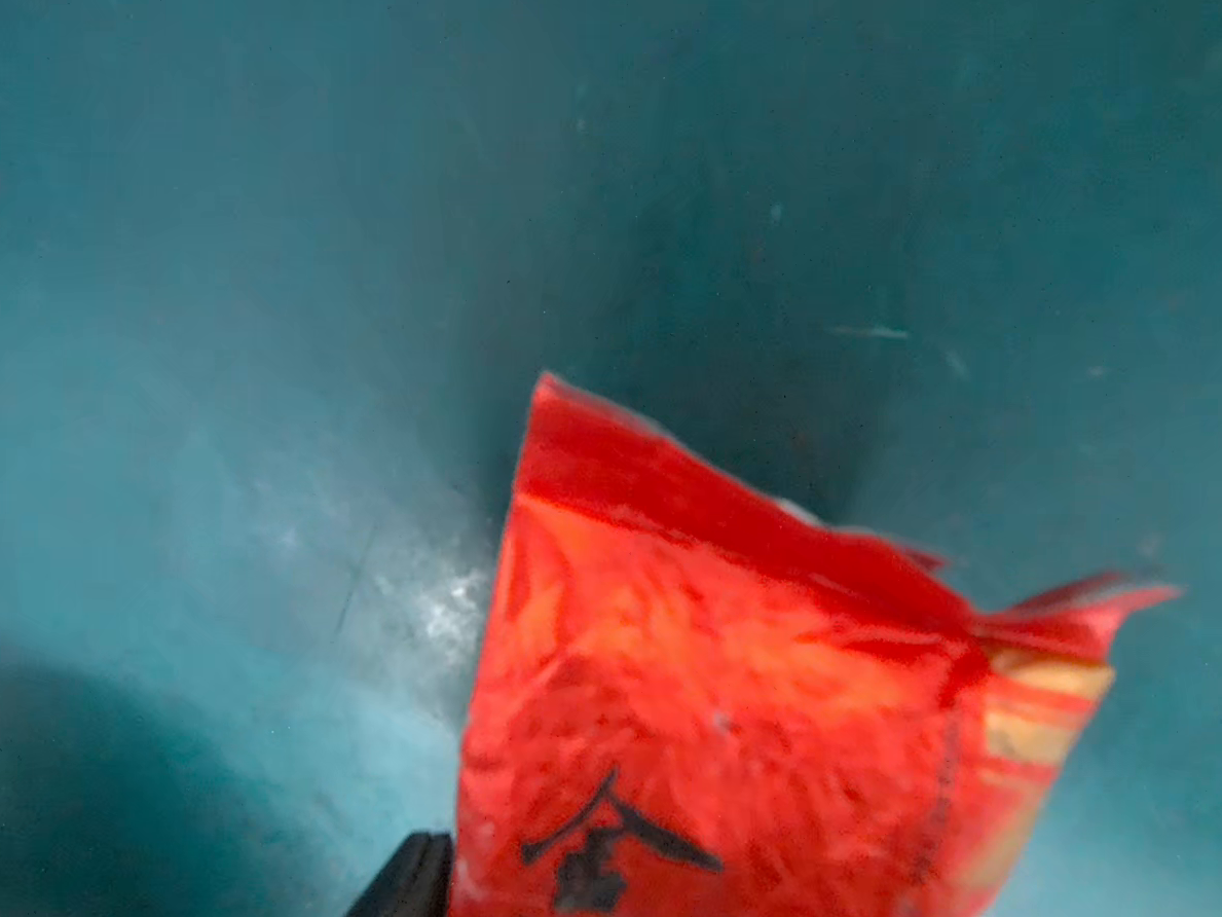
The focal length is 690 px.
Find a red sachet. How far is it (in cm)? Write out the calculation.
Position in the image: (724, 777)
Edges: (465, 728), (989, 906)
Size in pixels = √((989 − 465)² + (906 − 728)²) = 553 px
True size ≈ 5.1 cm
Depth = focal length × true size ÷ size in pixels = 690 × 5.1 ÷ 553 = 6.4 cm
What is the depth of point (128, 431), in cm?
9.5
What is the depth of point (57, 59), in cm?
8.1
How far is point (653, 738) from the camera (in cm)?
6.4
